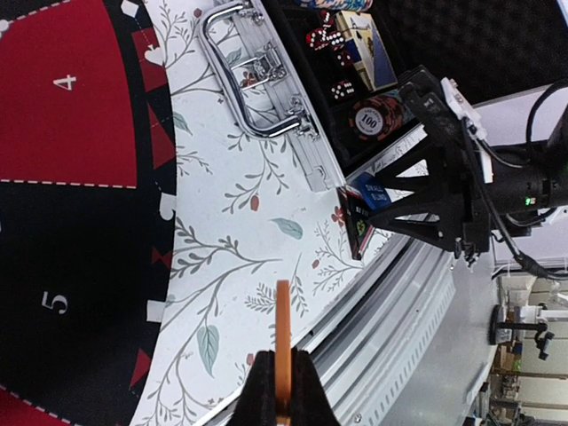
**How far does the camera sit from the spot at (359, 157)? (in millimetres) Roughly is fine. Digits only.**
239

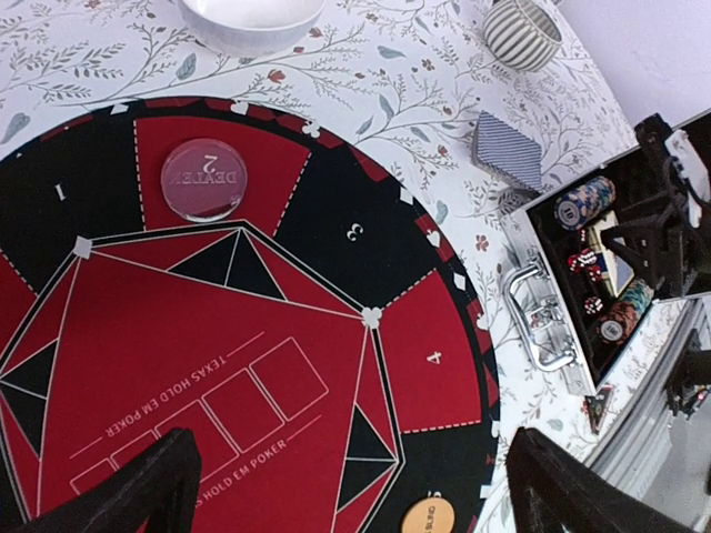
**How far does the camera sit from the spot at (518, 195)? (in millimetres) Roughly is fine. Digits only.**
366

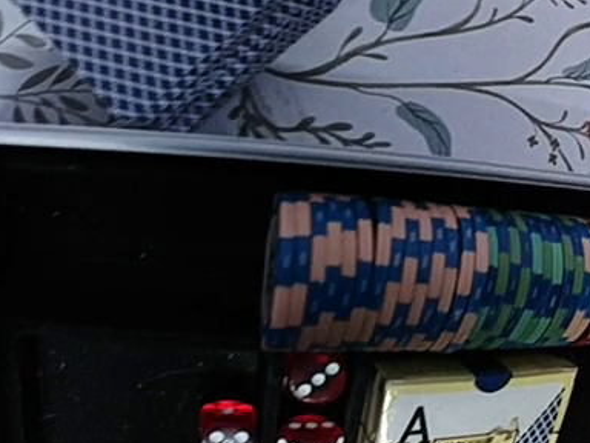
**How far does the camera sit from the spot at (454, 165)? (in millimetres) Roughly is fine. Digits only.**
124

